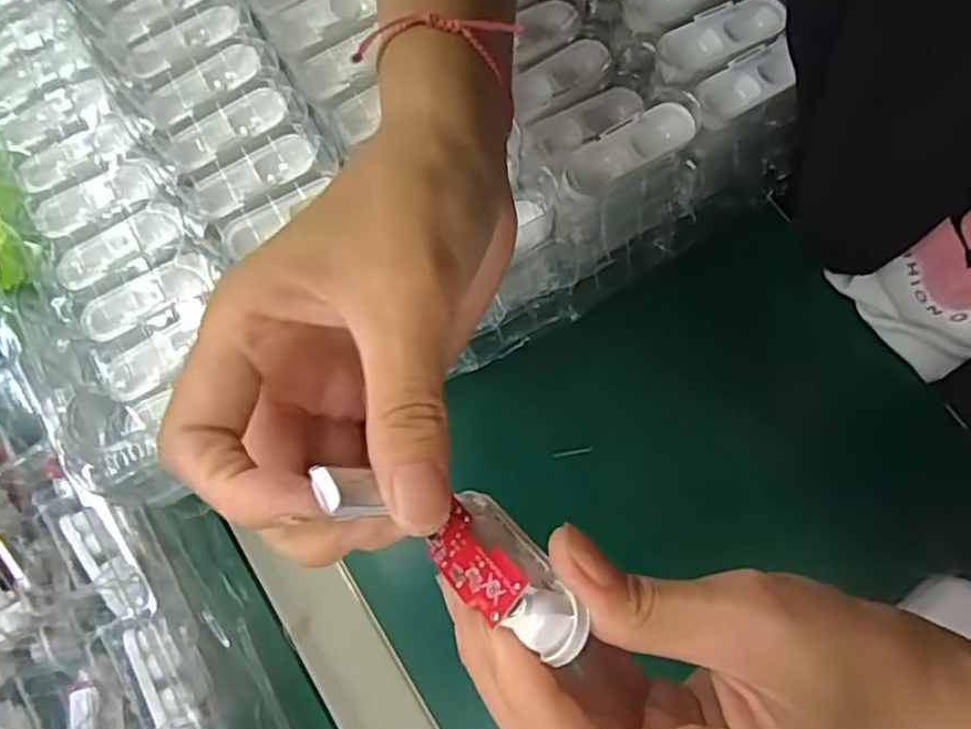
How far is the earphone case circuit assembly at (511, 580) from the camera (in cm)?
18.8
